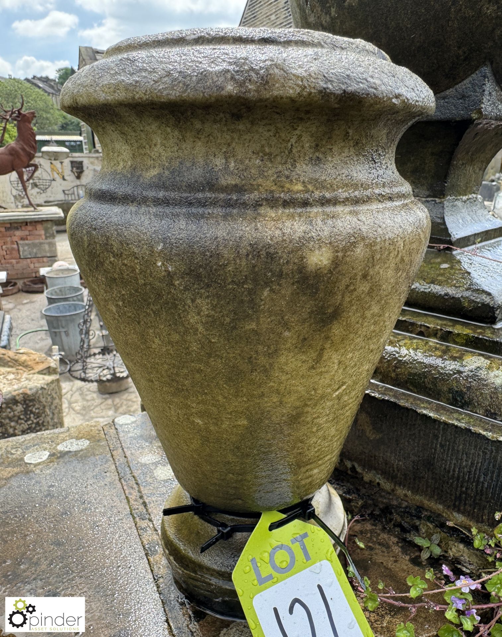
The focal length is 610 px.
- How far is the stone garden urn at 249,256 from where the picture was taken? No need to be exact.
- 46 centimetres.
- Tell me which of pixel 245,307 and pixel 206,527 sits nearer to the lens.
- Pixel 245,307.
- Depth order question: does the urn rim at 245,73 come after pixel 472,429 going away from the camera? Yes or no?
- No.
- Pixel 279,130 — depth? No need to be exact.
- 47 centimetres.
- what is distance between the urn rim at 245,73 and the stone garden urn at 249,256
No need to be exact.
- 13 centimetres.
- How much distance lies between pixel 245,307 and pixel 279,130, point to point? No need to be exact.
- 14 centimetres.
